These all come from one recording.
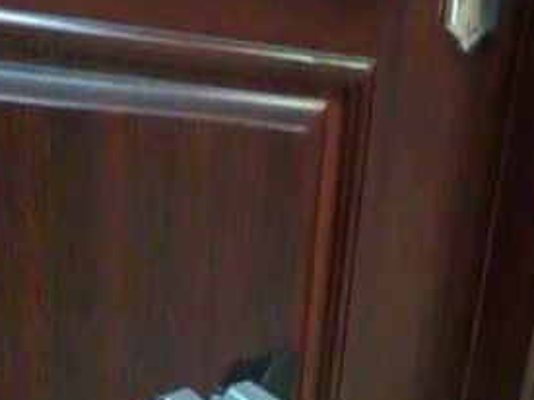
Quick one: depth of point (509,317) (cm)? Around 49.7 centimeters.
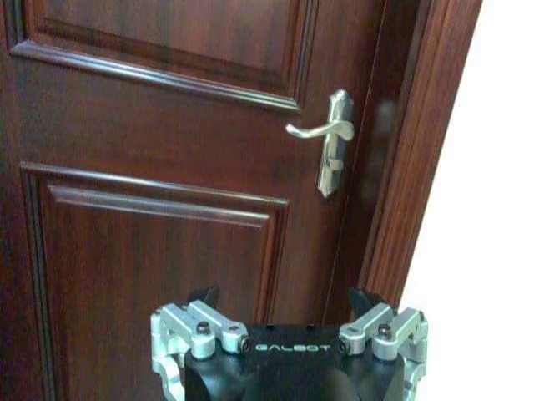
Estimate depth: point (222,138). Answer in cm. Close to 49.2 centimeters.
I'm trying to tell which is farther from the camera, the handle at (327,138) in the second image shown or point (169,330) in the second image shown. The handle at (327,138) in the second image shown is further away.
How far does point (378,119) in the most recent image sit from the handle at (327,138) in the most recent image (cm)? They're about 9.0 centimeters apart.
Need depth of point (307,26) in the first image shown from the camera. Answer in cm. 48.2 centimeters.
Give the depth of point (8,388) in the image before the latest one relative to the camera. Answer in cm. Somewhere near 56.9 centimeters.
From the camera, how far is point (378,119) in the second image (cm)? Approximately 47.3 centimeters.
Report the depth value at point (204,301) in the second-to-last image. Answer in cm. Looks like 55.1 centimeters.
